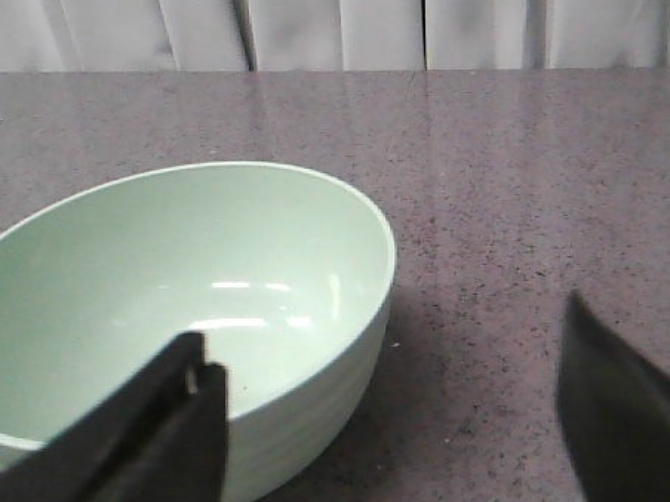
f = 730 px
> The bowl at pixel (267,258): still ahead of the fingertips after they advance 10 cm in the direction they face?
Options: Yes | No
Yes
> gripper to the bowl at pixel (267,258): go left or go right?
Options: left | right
left
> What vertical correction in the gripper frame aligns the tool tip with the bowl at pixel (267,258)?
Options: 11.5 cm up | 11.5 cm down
11.5 cm down
